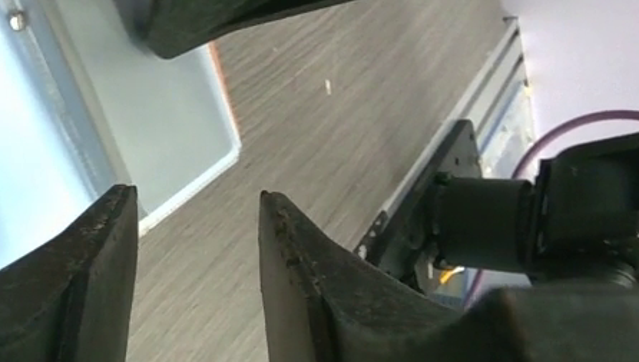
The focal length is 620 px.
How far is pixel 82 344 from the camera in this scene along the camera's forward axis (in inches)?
3.29

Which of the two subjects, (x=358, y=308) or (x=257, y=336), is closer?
(x=358, y=308)

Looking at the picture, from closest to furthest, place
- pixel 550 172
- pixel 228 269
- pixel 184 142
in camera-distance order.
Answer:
pixel 184 142 → pixel 228 269 → pixel 550 172

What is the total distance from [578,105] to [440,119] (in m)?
0.275

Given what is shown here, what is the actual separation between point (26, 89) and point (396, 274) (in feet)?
0.923

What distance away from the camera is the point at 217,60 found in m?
0.255

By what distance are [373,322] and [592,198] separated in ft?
1.136

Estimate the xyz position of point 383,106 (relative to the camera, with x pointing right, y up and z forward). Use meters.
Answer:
(0.039, 0.048, 0.406)

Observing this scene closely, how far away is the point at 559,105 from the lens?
712mm

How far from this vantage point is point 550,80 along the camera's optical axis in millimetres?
701

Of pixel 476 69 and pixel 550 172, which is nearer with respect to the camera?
pixel 550 172

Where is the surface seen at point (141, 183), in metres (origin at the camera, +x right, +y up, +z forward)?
(-0.062, -0.001, 0.209)

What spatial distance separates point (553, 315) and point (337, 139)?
0.319 metres

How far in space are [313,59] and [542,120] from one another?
46.9cm

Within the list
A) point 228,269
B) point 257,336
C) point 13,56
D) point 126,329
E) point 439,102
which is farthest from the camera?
point 439,102

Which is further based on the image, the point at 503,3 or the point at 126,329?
the point at 503,3

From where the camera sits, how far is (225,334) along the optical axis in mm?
275

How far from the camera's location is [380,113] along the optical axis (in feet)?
1.323

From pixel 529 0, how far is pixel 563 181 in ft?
1.061

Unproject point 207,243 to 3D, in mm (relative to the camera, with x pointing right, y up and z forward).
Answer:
(-48, -27, 261)

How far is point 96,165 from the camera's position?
0.648ft

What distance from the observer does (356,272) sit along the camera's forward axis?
0.095m

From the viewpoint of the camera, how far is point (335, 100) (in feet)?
1.162
